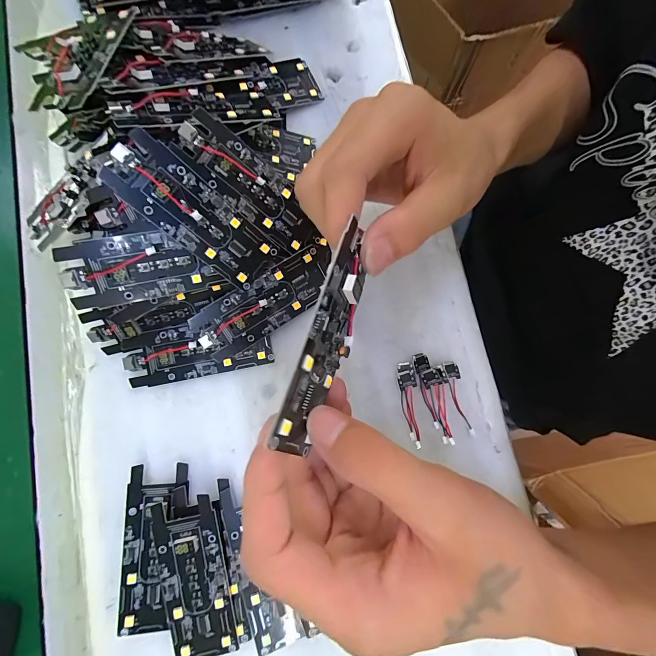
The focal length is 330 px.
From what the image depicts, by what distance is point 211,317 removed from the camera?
217mm

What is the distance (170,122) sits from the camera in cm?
19.6

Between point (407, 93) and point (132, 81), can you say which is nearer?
point (407, 93)

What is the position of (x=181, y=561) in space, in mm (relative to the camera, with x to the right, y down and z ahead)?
(-88, 140, 196)

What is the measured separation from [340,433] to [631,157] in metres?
0.278

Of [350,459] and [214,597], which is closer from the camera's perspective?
[350,459]

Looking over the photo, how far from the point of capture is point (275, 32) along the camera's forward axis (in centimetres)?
27.7

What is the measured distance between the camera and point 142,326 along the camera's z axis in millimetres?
224

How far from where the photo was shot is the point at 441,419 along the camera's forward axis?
8.88 inches

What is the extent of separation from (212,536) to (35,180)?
30.8 centimetres

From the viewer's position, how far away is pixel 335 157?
0.143 meters

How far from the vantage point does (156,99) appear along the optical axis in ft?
0.641

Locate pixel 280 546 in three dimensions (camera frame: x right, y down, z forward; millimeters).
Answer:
(-15, 70, 105)

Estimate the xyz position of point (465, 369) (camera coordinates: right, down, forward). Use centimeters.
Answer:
(9.9, 2.9, 23.4)

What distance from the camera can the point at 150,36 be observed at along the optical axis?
231mm

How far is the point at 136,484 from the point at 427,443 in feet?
0.633

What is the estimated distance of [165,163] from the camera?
0.182 m

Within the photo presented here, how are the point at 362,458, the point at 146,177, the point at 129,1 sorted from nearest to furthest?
the point at 362,458 < the point at 146,177 < the point at 129,1

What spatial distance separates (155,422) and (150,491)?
4.4cm

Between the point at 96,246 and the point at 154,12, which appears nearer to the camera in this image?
the point at 96,246

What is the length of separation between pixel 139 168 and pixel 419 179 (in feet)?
0.491

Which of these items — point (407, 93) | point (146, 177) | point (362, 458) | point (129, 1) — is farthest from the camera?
point (129, 1)

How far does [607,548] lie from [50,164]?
1.506 ft
